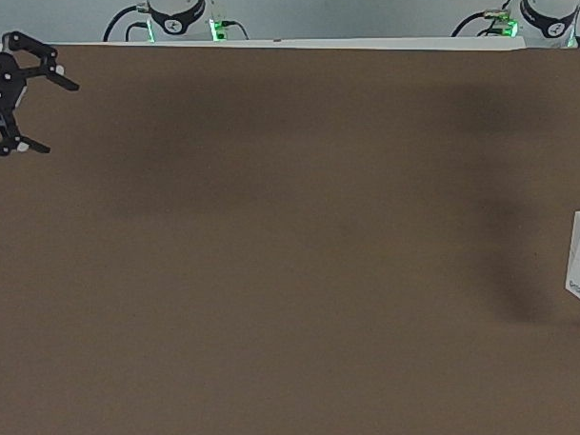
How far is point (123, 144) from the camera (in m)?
1.085
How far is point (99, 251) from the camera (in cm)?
95.6
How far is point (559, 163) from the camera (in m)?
1.074
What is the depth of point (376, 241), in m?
0.980
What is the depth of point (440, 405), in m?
0.829
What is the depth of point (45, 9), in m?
1.901
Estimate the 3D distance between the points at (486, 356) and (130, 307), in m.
0.545
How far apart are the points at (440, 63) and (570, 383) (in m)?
0.662
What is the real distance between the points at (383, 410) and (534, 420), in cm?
21.1
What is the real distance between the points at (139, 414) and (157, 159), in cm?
44.2
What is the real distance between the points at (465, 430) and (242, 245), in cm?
44.1
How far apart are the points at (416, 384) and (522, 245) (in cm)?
29.5
